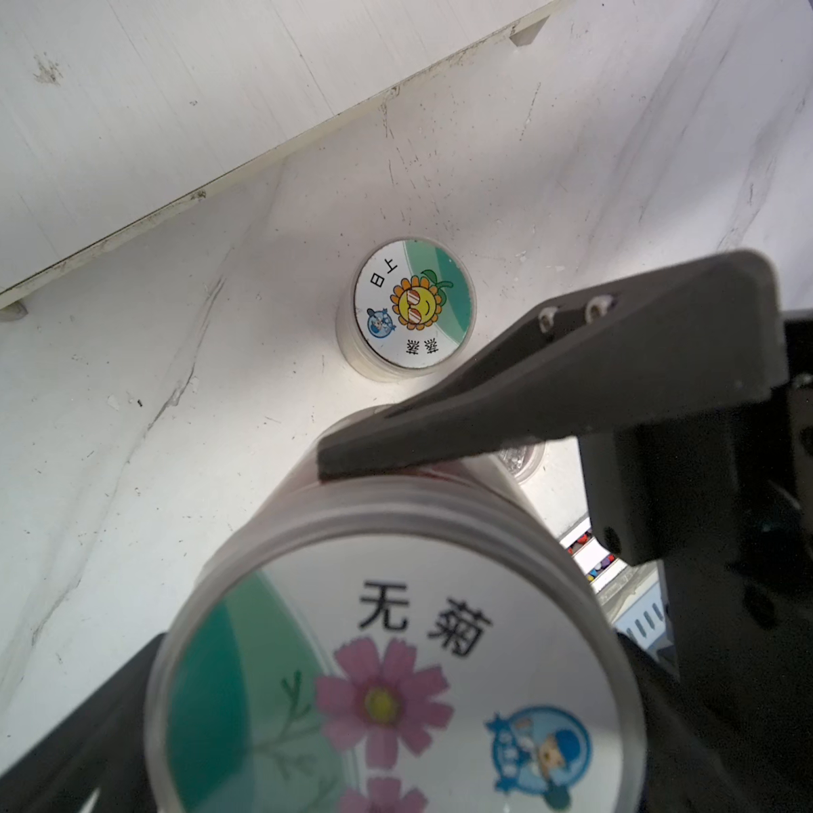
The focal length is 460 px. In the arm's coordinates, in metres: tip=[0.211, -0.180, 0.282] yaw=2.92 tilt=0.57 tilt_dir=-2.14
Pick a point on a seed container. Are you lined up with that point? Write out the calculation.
Seed container: pixel (388, 669)
Where the gripper would land: (394, 659)
Gap right in the picture ≈ -0.007 m
Gap up in the picture ≈ 0.011 m (as if seen from straight overhead; perspective puts the point's pixel below the landing spot)
Picture right, in the arm's axes = (cos(yaw), sin(yaw)) = (cos(2.92), sin(2.92)) = (-0.976, 0.220)
Picture up, in the arm's axes = (-sin(yaw), cos(yaw)) = (-0.220, -0.976)
Move = gap right * picture right + gap up * picture up = -0.007 * (-0.976, 0.220) + 0.011 * (-0.220, -0.976) = (0.004, -0.012) m
Goal = tip + move = (0.211, -0.180) + (0.004, -0.012) = (0.215, -0.192) m
Length of the move = sqrt(0.004^2 + (-0.012)^2) = 0.013 m
Lined up (within 0.02 m)? 0.013 < 0.02, so yes
